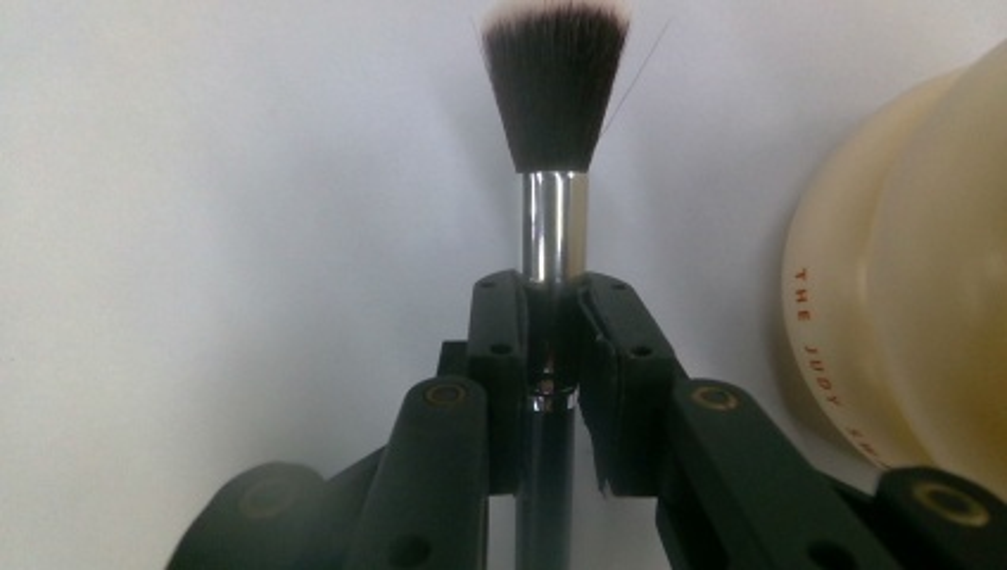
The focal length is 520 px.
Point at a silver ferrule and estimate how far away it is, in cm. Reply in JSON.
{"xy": [554, 229], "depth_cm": 8.3}
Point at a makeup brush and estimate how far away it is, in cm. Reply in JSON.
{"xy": [554, 41], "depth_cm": 7.4}
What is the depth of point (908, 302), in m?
0.086
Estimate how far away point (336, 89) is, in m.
0.145
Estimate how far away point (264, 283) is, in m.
0.146
